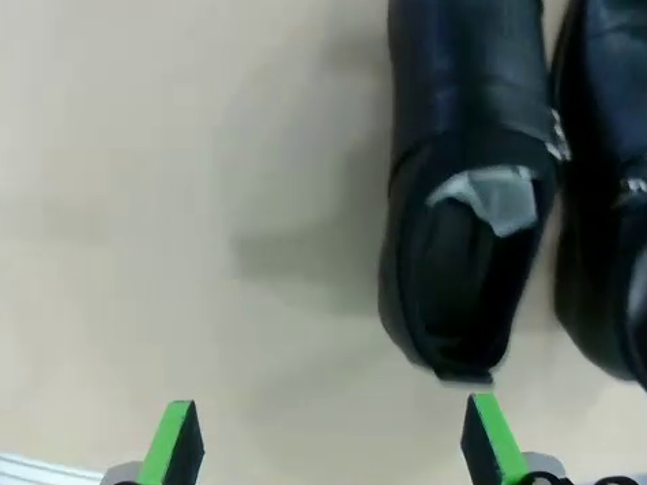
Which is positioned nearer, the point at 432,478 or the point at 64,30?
the point at 64,30

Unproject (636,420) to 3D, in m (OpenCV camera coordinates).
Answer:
(0.280, 0.155, 0.357)

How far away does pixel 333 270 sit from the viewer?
298mm

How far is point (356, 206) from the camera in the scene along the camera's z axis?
287 mm

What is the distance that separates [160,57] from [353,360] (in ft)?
0.73

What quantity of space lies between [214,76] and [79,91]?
0.269 ft

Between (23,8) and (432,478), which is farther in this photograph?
(432,478)

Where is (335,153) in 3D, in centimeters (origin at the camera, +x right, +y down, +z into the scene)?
(0.7, -5.1, 27.8)

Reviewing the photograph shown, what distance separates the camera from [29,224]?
0.28 m

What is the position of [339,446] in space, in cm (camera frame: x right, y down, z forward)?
(1.2, 14.8, 33.9)

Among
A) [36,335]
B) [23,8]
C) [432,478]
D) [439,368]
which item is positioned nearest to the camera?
[439,368]

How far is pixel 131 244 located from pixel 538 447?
345 millimetres

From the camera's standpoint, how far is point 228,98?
26.5cm

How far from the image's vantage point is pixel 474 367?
21.8 centimetres

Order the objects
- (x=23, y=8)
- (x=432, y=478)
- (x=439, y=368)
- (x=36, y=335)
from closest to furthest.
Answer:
(x=439, y=368)
(x=23, y=8)
(x=36, y=335)
(x=432, y=478)

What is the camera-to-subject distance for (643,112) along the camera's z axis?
0.22 metres

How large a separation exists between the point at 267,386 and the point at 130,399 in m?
0.10

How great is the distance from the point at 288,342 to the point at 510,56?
21.3 cm

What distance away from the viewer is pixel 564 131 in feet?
0.88

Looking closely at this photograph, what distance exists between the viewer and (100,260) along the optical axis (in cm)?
28.7

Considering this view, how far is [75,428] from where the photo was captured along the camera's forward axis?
12.76 inches

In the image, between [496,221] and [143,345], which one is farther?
[143,345]

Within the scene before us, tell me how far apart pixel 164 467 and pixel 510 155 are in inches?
6.46
